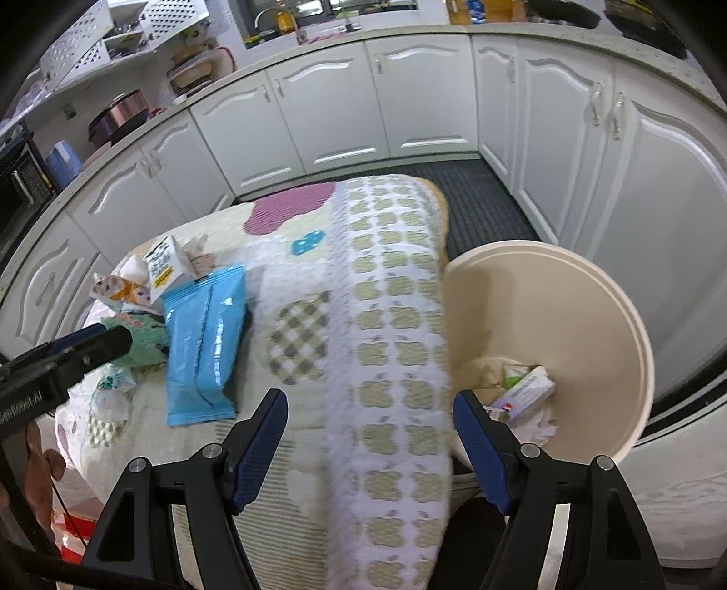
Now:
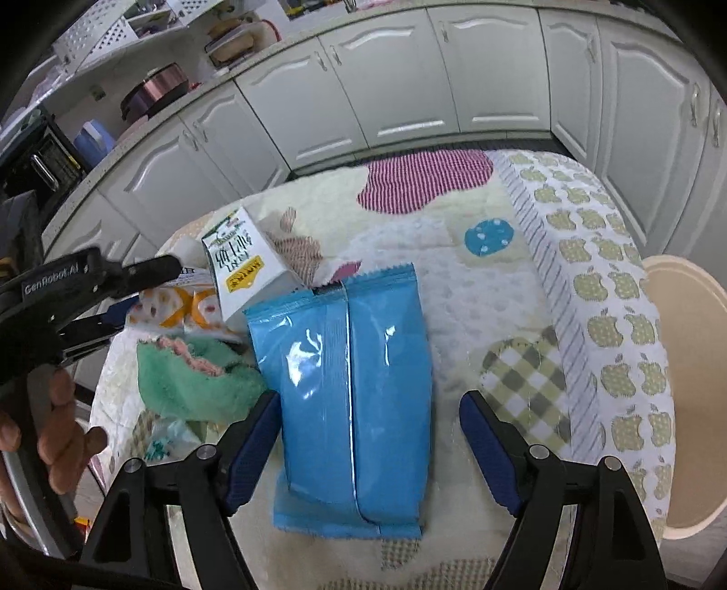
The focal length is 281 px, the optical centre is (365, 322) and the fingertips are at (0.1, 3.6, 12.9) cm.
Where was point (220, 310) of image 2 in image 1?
[148, 296]
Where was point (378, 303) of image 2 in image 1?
[224, 285]
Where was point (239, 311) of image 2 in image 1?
[159, 297]
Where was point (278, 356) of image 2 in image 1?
[173, 320]
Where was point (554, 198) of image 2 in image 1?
[363, 209]
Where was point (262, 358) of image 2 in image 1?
[167, 322]
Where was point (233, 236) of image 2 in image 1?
[162, 255]
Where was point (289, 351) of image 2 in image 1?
[178, 317]
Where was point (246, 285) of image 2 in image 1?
[163, 283]
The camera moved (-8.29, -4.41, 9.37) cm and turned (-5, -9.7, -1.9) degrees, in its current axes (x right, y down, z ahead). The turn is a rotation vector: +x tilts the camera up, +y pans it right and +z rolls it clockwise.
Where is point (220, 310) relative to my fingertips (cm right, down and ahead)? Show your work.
Match in image 1: (148, 296)
Lens distortion: too large to triangulate
Depth ≈ 15.4 cm
Right of the camera ≈ -8.8 cm
Down from the camera ≈ -0.7 cm
From the fingertips = (right, down, depth) - fingertips = (-8.8, -0.7, 15.4) - (0.1, 3.6, 12.9) = (-8.9, -4.3, 2.5) cm
Is that point where the fingertips would close? no
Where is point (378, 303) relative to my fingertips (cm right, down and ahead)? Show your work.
Match in image 1: (224, 285)
Lens distortion: too large to triangulate
Depth ≈ 12.3 cm
Right of the camera = (x - centre x) × depth / focal length = (378 - 365) × 12.3 / 281 = 0.6 cm
Down from the camera = (y - centre y) × depth / focal length = (303 - 322) × 12.3 / 281 = -0.8 cm
From the fingertips = (right, down, depth) - fingertips = (0.6, -0.8, 12.3) - (0.1, 3.6, 12.9) = (0.5, -4.4, -0.6) cm
Is that point where the fingertips would close? no
